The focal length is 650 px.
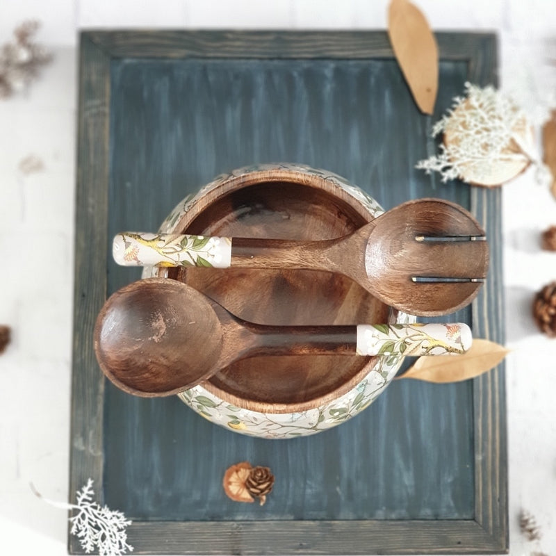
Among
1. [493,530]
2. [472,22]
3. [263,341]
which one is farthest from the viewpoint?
[472,22]

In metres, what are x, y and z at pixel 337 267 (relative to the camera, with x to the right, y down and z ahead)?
(0.05, -0.01, 0.57)

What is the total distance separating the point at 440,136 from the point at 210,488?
468mm

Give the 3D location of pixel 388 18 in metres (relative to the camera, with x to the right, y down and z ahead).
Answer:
(0.13, -0.31, 0.78)

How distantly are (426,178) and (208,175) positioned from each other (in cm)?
25

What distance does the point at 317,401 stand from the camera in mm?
552

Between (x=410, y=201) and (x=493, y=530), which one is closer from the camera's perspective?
(x=410, y=201)

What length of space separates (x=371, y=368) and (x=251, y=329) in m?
0.11

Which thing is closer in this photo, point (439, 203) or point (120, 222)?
point (439, 203)

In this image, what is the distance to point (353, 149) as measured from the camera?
2.41 feet

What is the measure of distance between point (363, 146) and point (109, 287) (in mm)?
326

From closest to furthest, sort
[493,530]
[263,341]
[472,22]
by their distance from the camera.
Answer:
1. [263,341]
2. [493,530]
3. [472,22]

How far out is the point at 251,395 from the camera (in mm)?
602

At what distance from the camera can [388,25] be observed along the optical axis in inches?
29.9

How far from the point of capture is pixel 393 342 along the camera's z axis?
0.54m

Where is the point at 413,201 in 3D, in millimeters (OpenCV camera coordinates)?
(119, -67, 567)

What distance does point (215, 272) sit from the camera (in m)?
0.64

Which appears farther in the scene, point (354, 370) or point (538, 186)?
point (538, 186)

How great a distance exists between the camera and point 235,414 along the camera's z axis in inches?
22.5

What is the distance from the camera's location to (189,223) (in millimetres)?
571

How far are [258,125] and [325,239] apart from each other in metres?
0.18

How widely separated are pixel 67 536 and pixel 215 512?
0.55 ft

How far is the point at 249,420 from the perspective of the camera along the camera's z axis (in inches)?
22.5
